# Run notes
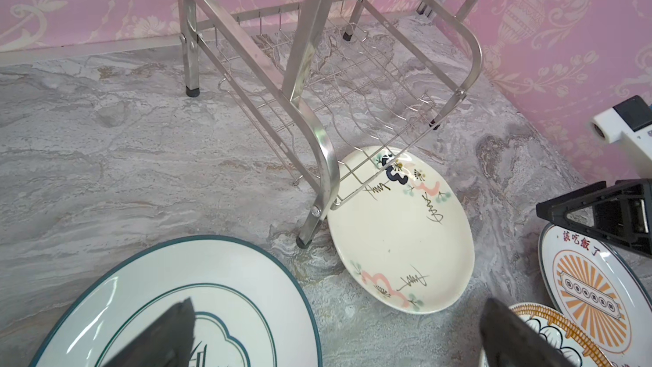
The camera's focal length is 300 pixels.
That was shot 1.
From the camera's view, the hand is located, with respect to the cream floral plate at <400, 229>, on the left.
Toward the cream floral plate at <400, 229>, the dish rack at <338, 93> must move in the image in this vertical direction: down.
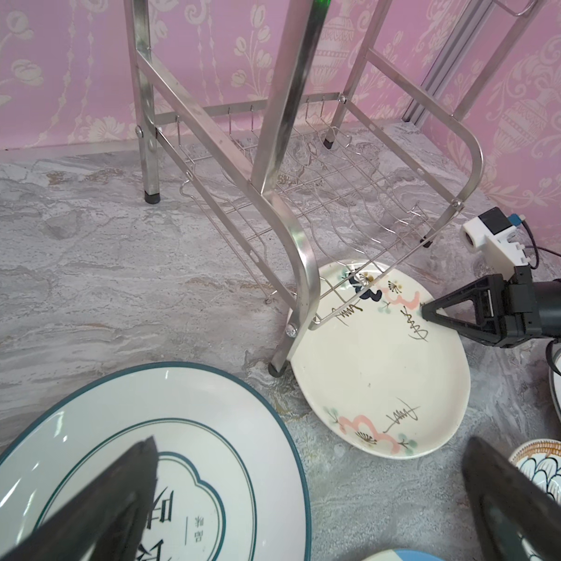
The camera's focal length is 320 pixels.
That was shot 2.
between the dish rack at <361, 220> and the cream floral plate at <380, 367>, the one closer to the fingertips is the cream floral plate.
